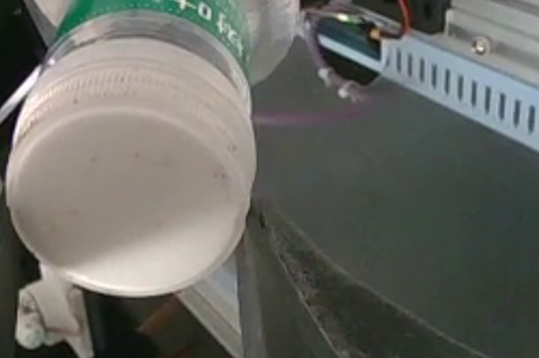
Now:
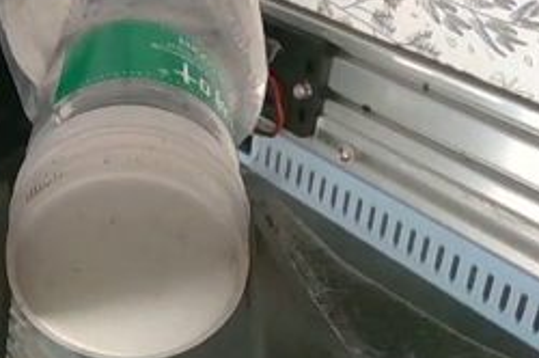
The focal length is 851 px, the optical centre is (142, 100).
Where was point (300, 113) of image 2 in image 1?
[426, 9]
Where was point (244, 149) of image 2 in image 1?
[373, 55]
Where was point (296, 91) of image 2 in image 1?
out of view
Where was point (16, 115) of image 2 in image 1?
hidden
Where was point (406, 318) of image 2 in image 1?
on the gripper
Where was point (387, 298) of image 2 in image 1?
on the gripper
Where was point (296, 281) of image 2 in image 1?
on the gripper
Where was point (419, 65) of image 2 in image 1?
out of view
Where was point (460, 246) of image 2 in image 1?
out of view
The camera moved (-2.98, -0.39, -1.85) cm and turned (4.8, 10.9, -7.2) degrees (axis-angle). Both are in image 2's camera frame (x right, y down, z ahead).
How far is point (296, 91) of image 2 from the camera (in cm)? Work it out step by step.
Same point in image 1: out of view, so can't triangulate
Estimated depth ≈ 57.8 cm
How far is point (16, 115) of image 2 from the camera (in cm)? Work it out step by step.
Same point in image 1: hidden, so can't triangulate
Estimated depth ≈ 25.6 cm
